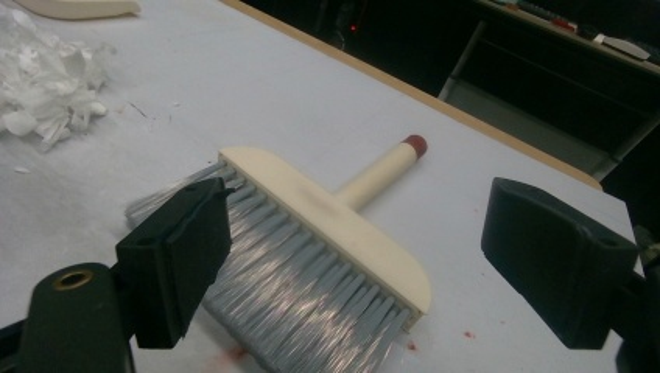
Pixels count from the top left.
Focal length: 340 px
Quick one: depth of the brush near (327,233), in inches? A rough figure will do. The brush near (327,233) sits about 8 in away.
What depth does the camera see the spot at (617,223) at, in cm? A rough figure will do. About 35 cm.
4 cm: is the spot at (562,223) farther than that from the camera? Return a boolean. True
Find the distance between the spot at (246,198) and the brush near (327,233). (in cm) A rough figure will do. ~6 cm
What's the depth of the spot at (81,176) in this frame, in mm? Somewhere near 203 mm.
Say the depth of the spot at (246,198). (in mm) About 209 mm from the camera.
